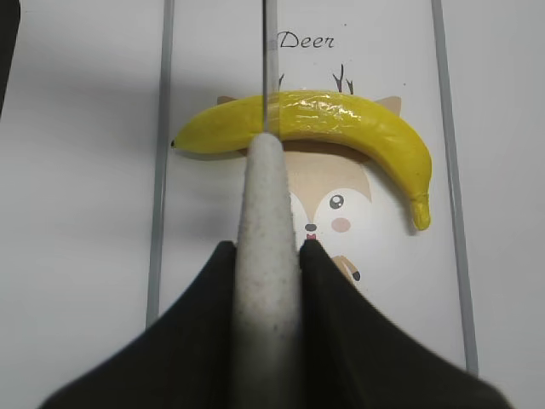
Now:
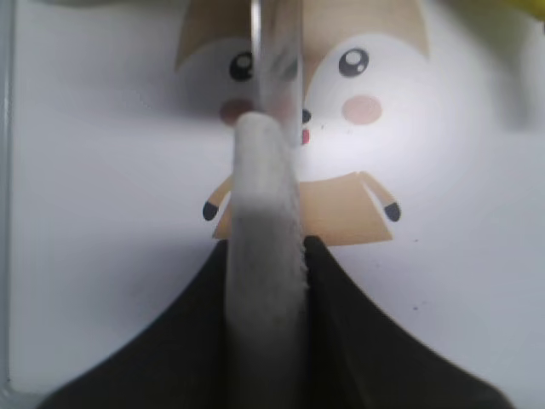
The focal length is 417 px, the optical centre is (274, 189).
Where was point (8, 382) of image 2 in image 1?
hidden
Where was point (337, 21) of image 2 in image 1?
[328, 182]
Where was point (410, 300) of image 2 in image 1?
hidden
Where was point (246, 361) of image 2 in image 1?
moved
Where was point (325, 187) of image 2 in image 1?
hidden
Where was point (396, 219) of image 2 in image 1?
[358, 279]
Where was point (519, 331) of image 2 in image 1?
[420, 336]
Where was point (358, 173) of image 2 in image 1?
[339, 256]
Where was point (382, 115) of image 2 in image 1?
[351, 227]
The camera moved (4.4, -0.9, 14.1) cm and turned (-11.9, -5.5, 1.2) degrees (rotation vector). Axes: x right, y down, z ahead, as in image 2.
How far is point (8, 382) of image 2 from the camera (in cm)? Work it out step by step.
Same point in image 1: hidden, so can't triangulate
Depth by eye ~ 15.2 cm
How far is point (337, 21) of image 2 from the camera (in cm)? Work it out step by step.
Same point in image 1: (328, 182)
Lens distortion: small
With the camera's turn undone = (328, 182) rotated by (11.9, 5.5, -1.2) degrees = (370, 91)
Parallax in y = 91 - 21 = 70 px
Pixels from centre = 91 - 189 = -98 px
Depth = (focal length * move down - pixels from centre * move ahead) / parallax = (417 * (-0.9) - (-98) * 14.1) / 70 = (-375.3 - (-1381.8)) / 70 = 1006.5 / 70 = 14.4 cm
